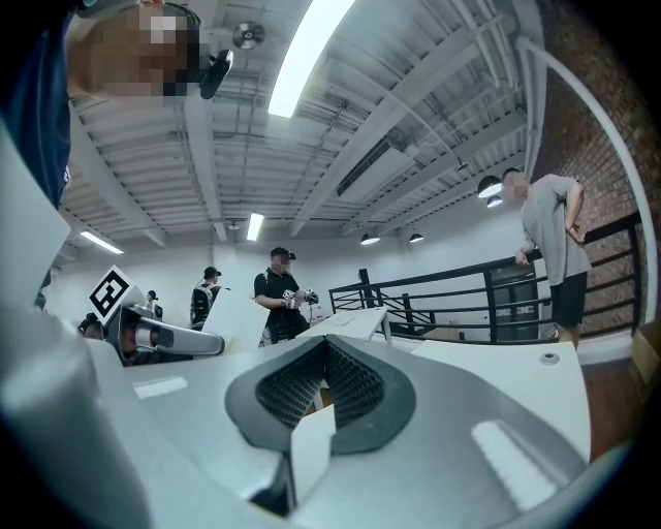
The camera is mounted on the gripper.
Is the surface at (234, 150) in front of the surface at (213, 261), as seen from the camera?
yes
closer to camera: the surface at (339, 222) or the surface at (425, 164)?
It looks like the surface at (425, 164) is nearer.
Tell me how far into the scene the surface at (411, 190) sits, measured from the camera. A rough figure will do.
Approximately 3.0 m.
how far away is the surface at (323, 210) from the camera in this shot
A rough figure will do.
It's 3.9 m away.
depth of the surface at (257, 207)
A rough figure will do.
It's about 3.1 m away.
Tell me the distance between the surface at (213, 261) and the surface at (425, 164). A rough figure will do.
The distance is about 5.2 m.
